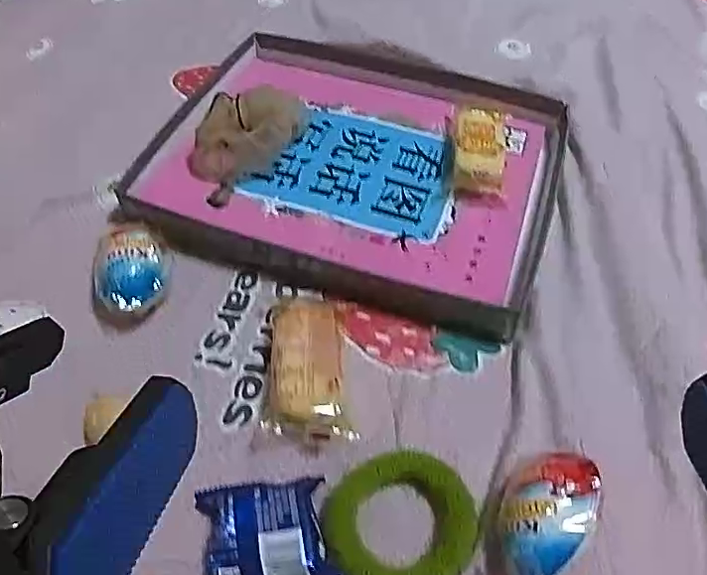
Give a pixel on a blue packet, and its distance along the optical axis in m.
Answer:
(263, 546), 0.279 m

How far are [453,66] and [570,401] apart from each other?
345mm

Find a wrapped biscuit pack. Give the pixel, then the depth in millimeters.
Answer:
[306,371], 340 millimeters

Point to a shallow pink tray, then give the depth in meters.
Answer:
(529, 228), 0.438 meters

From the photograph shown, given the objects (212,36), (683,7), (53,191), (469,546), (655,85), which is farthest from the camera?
(683,7)

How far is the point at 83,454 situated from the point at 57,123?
1.668ft

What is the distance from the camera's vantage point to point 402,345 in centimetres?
38.8

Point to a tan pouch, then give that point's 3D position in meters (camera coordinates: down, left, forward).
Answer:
(244, 129), at (-0.122, 0.088, 0.467)

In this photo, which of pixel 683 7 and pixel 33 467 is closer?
pixel 33 467

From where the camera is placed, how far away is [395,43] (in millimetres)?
567

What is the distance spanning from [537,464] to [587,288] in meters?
0.16

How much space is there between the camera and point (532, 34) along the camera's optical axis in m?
0.58

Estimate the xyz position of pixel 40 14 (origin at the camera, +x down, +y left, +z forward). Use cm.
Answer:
(-31.2, 39.6, 62.1)

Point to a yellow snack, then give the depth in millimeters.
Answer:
[481, 151], 453 millimeters

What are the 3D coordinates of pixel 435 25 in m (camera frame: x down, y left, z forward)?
(-0.273, -0.082, 0.593)

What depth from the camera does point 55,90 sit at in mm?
538

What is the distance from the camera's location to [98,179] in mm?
473

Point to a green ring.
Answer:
[400, 521]

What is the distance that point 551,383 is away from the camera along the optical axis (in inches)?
14.08

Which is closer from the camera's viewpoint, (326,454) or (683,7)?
(326,454)

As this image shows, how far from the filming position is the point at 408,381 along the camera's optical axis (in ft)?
1.21

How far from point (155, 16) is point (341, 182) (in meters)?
0.34

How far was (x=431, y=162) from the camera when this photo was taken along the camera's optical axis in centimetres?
48.4
